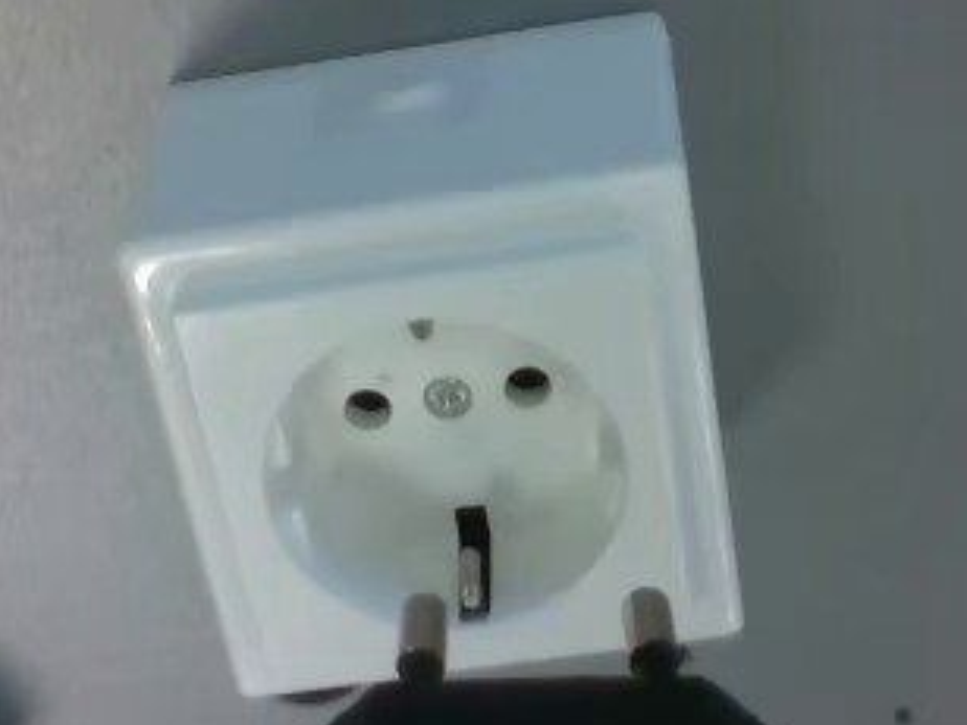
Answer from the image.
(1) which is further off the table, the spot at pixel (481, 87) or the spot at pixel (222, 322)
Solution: The spot at pixel (222, 322)
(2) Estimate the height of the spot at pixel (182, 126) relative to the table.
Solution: ~1.5 cm
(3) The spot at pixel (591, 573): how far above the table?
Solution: ~5.0 cm
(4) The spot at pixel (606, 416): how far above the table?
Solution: ~4.6 cm
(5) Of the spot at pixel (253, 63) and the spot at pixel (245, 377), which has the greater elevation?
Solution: The spot at pixel (245, 377)
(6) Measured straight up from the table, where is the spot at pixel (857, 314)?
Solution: ~0.0 cm
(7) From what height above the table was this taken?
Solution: ~22.5 cm
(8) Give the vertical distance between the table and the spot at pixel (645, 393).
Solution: ~4.8 cm
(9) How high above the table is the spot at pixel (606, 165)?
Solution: ~4.1 cm
